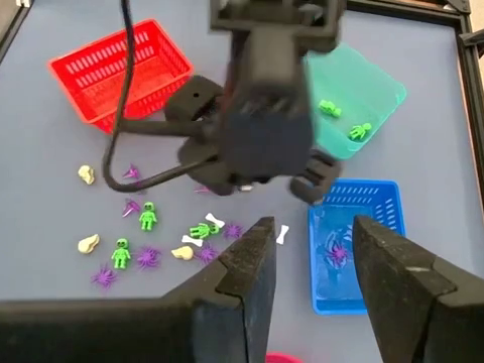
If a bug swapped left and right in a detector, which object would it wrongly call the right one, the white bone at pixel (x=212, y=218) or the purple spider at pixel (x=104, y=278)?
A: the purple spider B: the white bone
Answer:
A
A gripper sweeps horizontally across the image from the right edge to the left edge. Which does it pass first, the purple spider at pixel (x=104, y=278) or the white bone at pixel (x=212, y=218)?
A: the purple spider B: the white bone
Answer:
B
